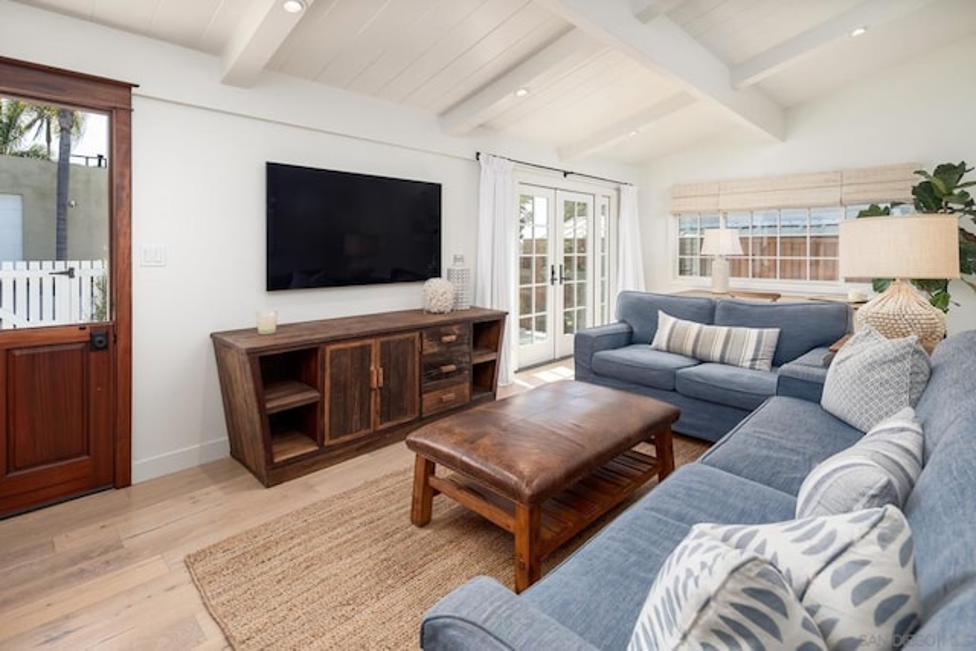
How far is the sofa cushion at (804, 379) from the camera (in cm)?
256.1
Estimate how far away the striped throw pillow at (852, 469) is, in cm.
111.0
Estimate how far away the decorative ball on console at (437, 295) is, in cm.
377.5
